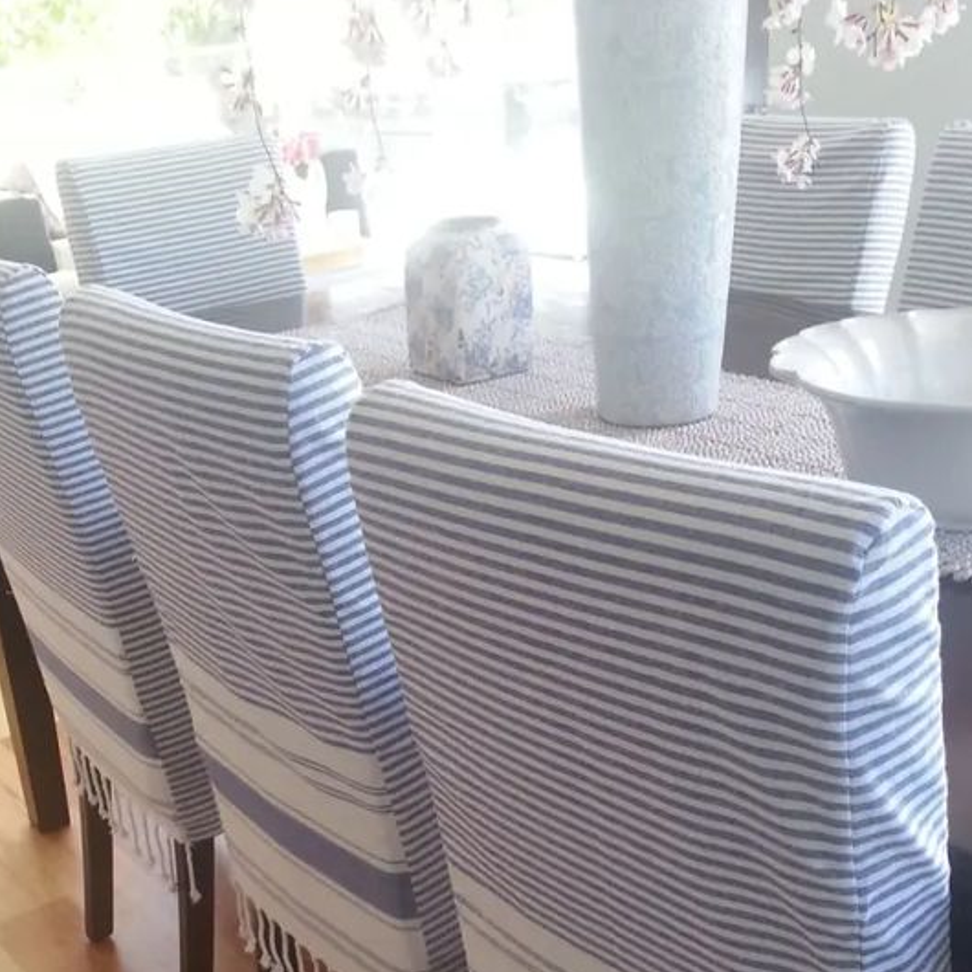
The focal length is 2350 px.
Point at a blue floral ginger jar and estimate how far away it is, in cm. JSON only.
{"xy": [468, 301], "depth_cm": 228.0}
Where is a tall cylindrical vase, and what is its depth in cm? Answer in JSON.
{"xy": [659, 158], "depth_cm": 200.3}
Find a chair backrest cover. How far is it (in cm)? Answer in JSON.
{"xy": [695, 853], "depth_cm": 145.6}
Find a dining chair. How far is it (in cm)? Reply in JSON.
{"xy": [290, 701], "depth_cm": 187.1}
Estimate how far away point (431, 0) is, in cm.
202.1
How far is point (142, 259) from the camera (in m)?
2.867
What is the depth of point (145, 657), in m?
2.242
